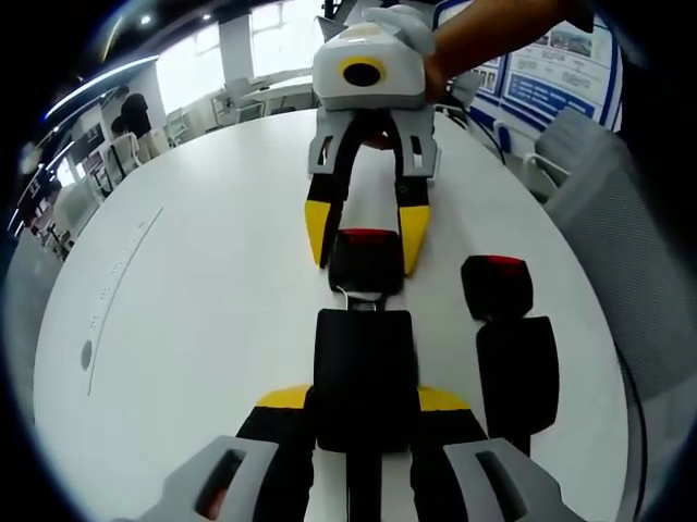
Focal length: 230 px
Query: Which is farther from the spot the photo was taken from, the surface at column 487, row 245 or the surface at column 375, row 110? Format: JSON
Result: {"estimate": "surface at column 487, row 245"}
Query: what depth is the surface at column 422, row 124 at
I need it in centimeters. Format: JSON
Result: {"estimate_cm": 14.1}
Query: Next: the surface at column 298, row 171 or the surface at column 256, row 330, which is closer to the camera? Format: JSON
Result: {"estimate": "surface at column 256, row 330"}
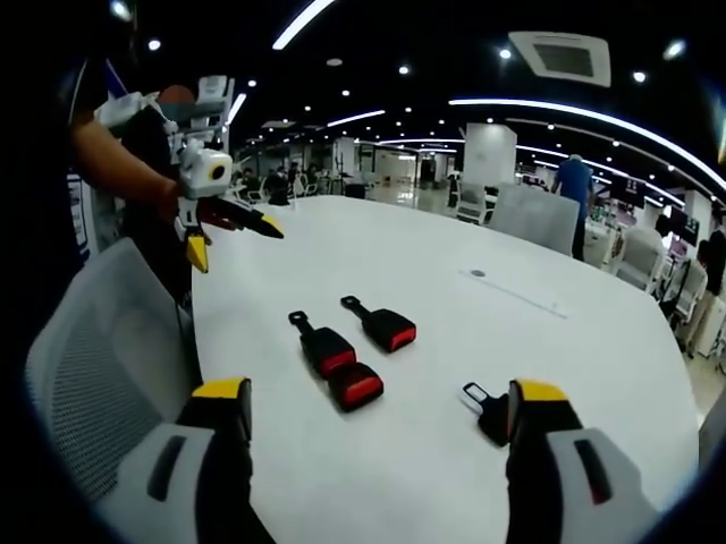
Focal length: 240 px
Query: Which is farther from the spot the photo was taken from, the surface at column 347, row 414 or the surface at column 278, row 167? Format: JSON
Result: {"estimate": "surface at column 278, row 167"}
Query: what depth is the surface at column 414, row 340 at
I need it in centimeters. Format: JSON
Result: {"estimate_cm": 33.4}
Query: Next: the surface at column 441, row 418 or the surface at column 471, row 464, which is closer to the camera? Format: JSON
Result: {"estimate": "surface at column 471, row 464"}
